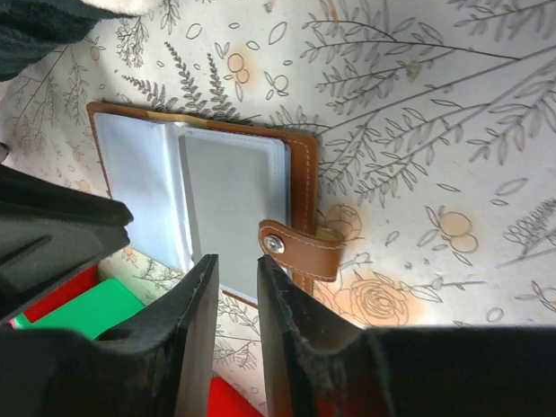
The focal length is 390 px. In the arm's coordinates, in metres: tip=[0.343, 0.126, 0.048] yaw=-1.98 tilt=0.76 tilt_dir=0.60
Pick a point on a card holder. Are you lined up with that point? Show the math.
Card holder: at (307, 254)
Spot straight below the gripper: (283, 228)
Error right in the picture: about 0.014 m
Error up in the picture: about -0.007 m
Picture right, in the arm's axes = (cos(yaw), sin(yaw)) = (cos(-1.98), sin(-1.98)) = (-0.398, -0.917)
Picture up, in the arm's axes = (-sin(yaw), cos(yaw)) = (0.917, -0.398)
Move = error right * picture right + error up * picture up = 0.014 * (-0.398, -0.917) + (-0.007) * (0.917, -0.398) = (-0.012, -0.010) m
Target = tip + move = (0.343, 0.126) + (-0.012, -0.010) = (0.331, 0.116) m
Distance to move = sqrt((-0.012)^2 + (-0.010)^2) = 0.016 m
Lined up (within 0.02 m)? 0.016 < 0.02, so yes
